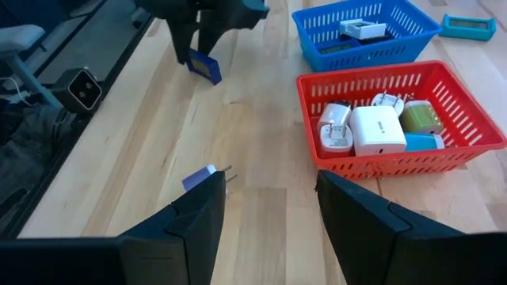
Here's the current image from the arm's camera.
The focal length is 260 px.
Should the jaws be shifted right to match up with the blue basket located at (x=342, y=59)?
yes
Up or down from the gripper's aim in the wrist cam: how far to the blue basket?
up 4.1 centimeters
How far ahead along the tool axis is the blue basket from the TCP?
approx. 22.4 centimeters
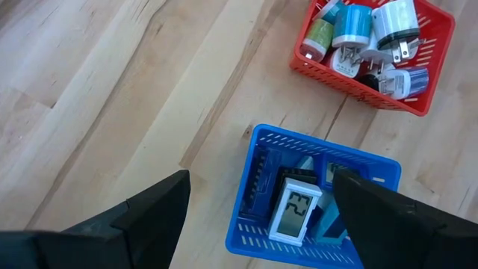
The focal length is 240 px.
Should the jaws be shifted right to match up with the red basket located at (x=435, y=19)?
yes
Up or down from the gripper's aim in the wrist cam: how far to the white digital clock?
down 7.5 centimeters
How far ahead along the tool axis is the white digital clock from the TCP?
approx. 10.3 centimeters
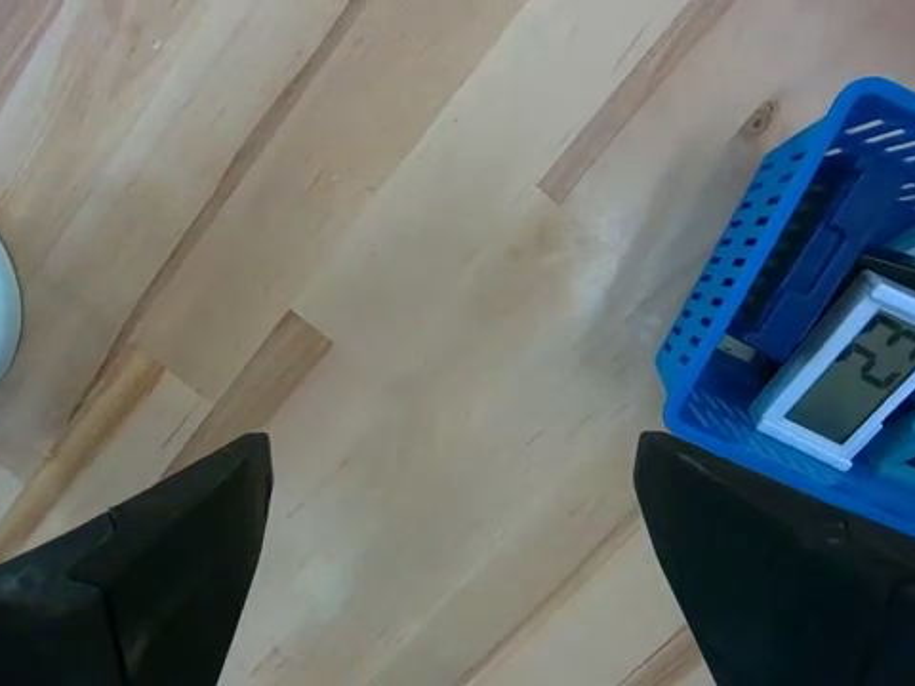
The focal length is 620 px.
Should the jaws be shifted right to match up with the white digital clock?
yes
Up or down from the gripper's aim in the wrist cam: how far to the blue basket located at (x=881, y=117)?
up 5.8 centimeters
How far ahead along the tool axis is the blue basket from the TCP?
approx. 9.0 centimeters
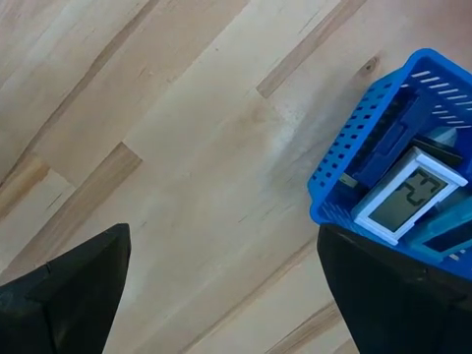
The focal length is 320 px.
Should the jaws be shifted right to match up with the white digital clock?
yes
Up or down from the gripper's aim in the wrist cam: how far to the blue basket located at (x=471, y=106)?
up 3.2 centimeters
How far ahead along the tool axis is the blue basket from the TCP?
approx. 10.2 centimeters
